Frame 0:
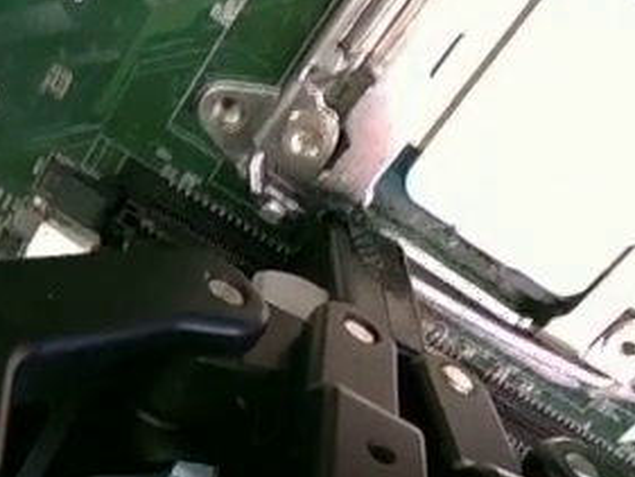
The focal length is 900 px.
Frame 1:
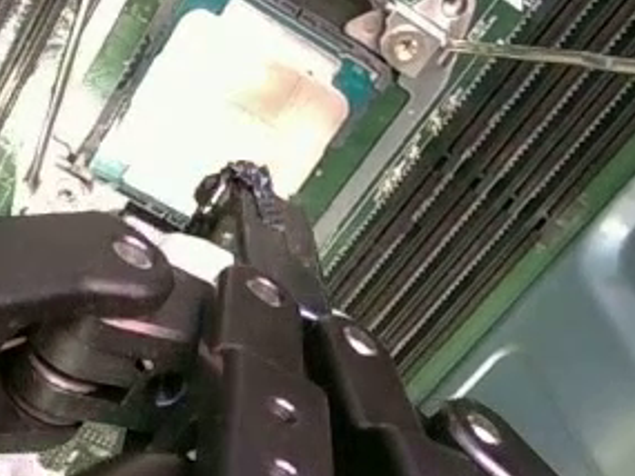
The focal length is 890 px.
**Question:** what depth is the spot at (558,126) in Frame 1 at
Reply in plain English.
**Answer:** Somewhere near 0.215 metres.

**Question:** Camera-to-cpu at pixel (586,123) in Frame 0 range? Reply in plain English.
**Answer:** Roughly 0.143 metres.

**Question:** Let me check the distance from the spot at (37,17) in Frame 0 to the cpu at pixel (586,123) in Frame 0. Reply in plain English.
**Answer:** It comes to 0.088 metres.

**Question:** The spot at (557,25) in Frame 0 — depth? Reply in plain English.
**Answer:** It's about 0.137 metres away.

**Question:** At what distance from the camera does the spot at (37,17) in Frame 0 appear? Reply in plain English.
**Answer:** Looks like 0.144 metres.

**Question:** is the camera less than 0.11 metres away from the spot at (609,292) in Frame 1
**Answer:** No

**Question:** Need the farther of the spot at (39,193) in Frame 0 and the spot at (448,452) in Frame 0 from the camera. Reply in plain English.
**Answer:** I think the spot at (39,193) in Frame 0.

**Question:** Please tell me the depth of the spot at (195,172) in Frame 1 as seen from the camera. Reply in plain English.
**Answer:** Roughly 0.204 metres.

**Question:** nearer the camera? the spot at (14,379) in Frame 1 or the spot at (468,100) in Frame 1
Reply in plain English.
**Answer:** Going with the spot at (14,379) in Frame 1.

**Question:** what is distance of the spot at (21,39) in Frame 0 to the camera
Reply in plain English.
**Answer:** Depth: 0.145 metres.

